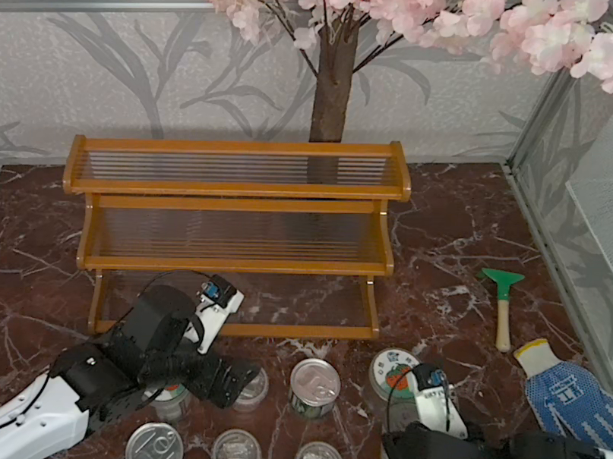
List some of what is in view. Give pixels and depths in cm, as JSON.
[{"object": "green white tin can", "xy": [156, 453], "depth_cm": 73.5}, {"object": "tall jar strawberry lid", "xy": [176, 403], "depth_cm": 82.4}, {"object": "green silver-top tin can", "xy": [314, 382], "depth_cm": 85.4}, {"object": "orange wooden three-tier shelf", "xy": [298, 228], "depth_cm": 113.0}, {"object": "green scraper wooden handle", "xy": [505, 281], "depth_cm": 99.9}]
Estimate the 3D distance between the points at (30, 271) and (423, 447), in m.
0.768
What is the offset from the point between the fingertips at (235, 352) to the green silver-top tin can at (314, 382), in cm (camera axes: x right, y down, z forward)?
12.2, 6.3, 6.4
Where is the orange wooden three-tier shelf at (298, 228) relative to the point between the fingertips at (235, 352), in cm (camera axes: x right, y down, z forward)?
13.3, -16.3, 34.0
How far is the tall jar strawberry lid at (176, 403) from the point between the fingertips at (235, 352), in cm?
12.6
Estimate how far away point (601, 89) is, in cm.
46.9
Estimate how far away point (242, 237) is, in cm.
110.2
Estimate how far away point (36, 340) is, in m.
0.967
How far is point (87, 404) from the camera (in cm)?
53.9
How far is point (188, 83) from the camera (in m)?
1.124
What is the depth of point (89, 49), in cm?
105.7
